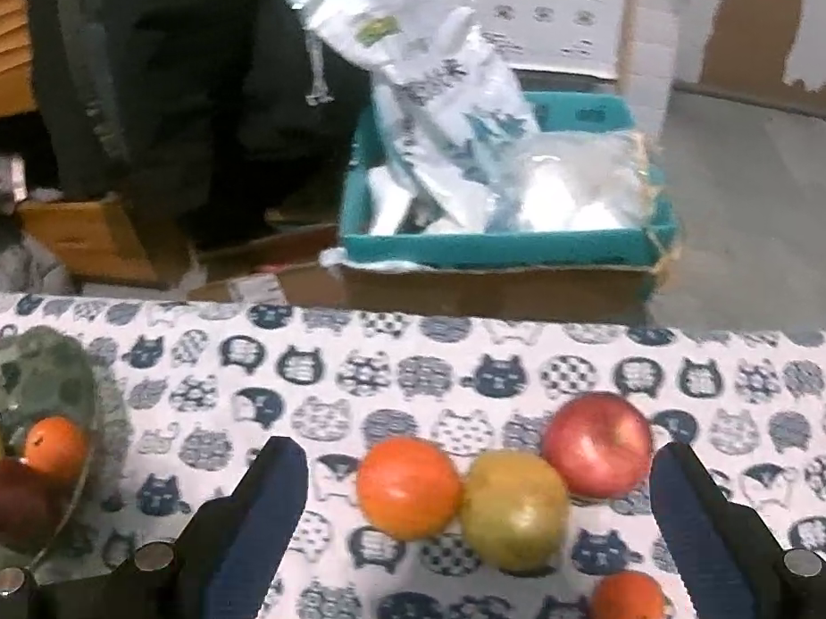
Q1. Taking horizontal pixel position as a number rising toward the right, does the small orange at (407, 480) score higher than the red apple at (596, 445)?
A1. no

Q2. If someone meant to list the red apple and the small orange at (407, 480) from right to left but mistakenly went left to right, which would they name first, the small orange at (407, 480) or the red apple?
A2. the small orange

